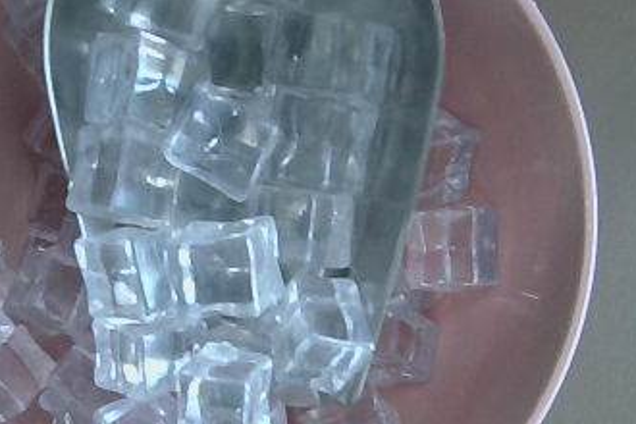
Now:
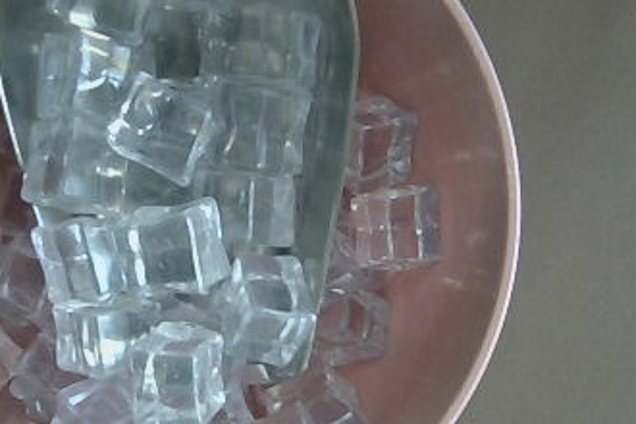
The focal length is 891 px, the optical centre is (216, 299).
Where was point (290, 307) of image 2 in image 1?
[345, 333]
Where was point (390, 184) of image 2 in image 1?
[445, 201]
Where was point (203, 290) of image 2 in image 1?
[258, 313]
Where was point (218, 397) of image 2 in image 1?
[264, 423]
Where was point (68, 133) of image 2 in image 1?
[121, 142]
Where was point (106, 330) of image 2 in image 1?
[151, 349]
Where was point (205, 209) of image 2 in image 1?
[263, 229]
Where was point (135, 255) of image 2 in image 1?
[185, 272]
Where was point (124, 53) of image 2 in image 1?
[181, 57]
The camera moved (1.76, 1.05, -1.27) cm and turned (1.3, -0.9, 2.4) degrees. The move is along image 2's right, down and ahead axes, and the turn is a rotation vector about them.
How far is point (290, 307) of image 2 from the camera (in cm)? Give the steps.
In image 1: (345, 333)
Lens distortion: small
Corrected for the turn = (345, 333) rotated by (-1.3, 0.9, -2.4) degrees = (361, 348)
Shift in x = 361 − 290 = 71 px
Pixels from centre = 361 − 216 = 145 px
Depth = (focal length × move right − pixels from centre × move ahead) ÷ shift = (891 × 1.76 − 145 × (-1.27)) ÷ 71 = (1568.16 − (-184.15)) ÷ 71 = 1752.31 ÷ 71 = 24.7 cm
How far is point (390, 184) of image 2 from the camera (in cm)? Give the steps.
In image 1: (445, 201)
Lens distortion: small
Corrected for the turn = (445, 201) rotated by (-1.3, 0.9, -2.4) degrees = (456, 211)
Shift in x = 456 − 390 = 66 px
Pixels from centre = 456 − 216 = 240 px
Depth = (focal length × move right − pixels from centre × move ahead) ÷ shift = (891 × 1.76 − 240 × (-1.27)) ÷ 66 = (1568.16 − (-304.8)) ÷ 66 = 1872.96 ÷ 66 = 28.4 cm
